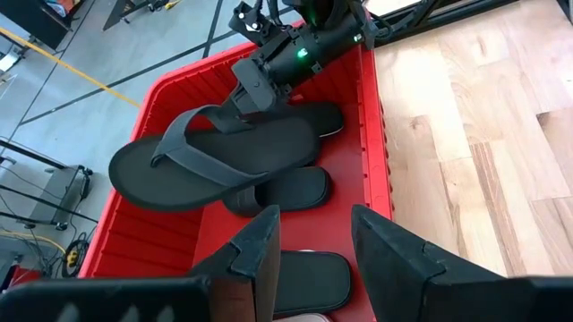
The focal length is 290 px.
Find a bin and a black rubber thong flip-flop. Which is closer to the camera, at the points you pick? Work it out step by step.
Bin: at (149, 242), depth: about 50.5 cm
Black rubber thong flip-flop: at (175, 171), depth: about 37.7 cm
Depths: 37.7 < 50.5
Answer: black rubber thong flip-flop
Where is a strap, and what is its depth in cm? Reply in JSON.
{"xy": [174, 148], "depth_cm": 36.3}
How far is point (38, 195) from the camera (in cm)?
271.8
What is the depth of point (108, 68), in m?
3.67
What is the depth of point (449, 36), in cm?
56.2
